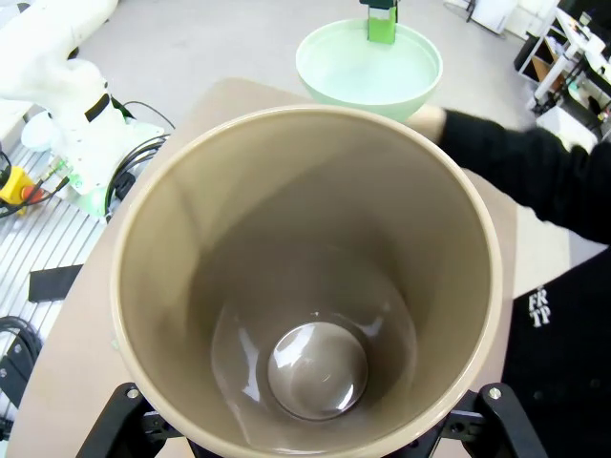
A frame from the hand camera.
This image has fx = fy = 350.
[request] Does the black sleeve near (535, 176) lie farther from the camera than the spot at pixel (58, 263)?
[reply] No.
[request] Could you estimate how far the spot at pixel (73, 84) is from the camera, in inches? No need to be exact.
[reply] 16 in.
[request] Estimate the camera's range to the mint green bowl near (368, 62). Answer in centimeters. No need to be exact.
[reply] 28 cm.
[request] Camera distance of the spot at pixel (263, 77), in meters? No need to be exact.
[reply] 1.84 m.
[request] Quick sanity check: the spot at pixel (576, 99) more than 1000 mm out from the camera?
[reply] Yes.
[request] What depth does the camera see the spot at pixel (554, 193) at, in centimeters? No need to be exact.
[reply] 38 cm.
